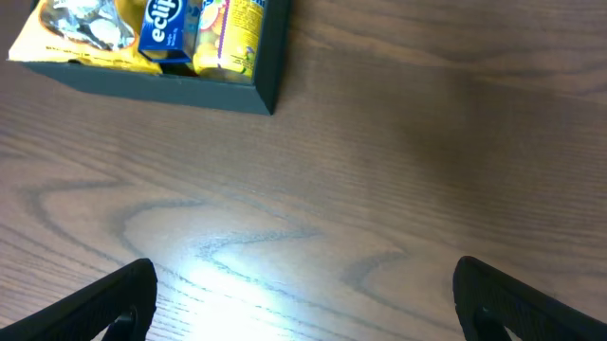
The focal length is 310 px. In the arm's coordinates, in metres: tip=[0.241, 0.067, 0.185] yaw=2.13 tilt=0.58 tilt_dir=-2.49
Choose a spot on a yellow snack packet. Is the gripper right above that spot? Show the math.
Yellow snack packet: at (85, 31)
Going straight down, the gripper lands at: (313, 238)
Error right in the picture ~ -0.178 m
Error up in the picture ~ 0.163 m
Picture right, in the arm's axes = (cos(yaw), sin(yaw)) = (cos(2.13), sin(2.13)) = (-0.531, 0.848)
Picture up, in the arm's axes = (-sin(yaw), cos(yaw)) = (-0.848, -0.531)
Move = error right * picture right + error up * picture up = -0.178 * (-0.531, 0.848) + 0.163 * (-0.848, -0.531) = (-0.044, -0.237) m
Target = tip + move = (0.241, 0.067) + (-0.044, -0.237) = (0.197, -0.170) m
Length of the move = sqrt((-0.044)**2 + (-0.237)**2) = 0.241 m
Lined up (within 0.02 m)? 0.241 >= 0.02, so no
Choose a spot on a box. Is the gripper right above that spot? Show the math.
Box: at (194, 91)
Going straight down, the gripper lands at: (313, 238)
Error right in the picture ~ -0.099 m
Error up in the picture ~ 0.123 m
Picture right, in the arm's axes = (cos(yaw), sin(yaw)) = (cos(2.13), sin(2.13)) = (-0.531, 0.848)
Picture up, in the arm's axes = (-sin(yaw), cos(yaw)) = (-0.848, -0.531)
Move = error right * picture right + error up * picture up = -0.099 * (-0.531, 0.848) + 0.123 * (-0.848, -0.531) = (-0.052, -0.149) m
Target = tip + move = (0.241, 0.067) + (-0.052, -0.149) = (0.189, -0.082) m
Length of the move = sqrt((-0.052)**2 + (-0.149)**2) = 0.158 m
Lined up (within 0.02 m)? 0.158 >= 0.02, so no
